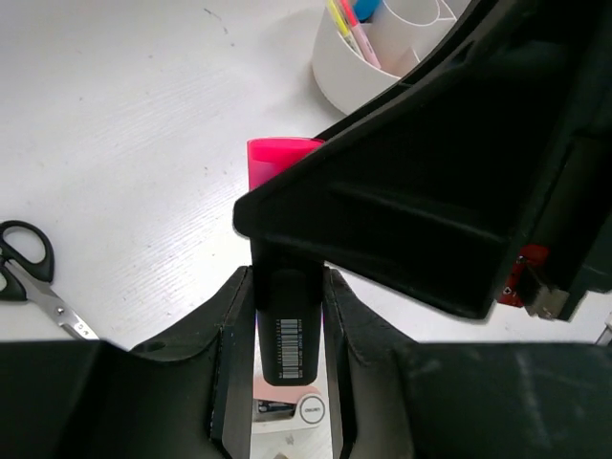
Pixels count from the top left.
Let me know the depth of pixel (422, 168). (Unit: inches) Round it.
4 inches.

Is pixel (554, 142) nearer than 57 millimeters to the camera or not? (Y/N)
N.

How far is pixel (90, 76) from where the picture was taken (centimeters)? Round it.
37 centimeters.

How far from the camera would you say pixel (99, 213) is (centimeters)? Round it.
33 centimeters.

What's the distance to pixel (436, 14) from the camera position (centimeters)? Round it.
36 centimeters.

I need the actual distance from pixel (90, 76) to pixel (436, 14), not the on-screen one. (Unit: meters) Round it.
0.35 meters.

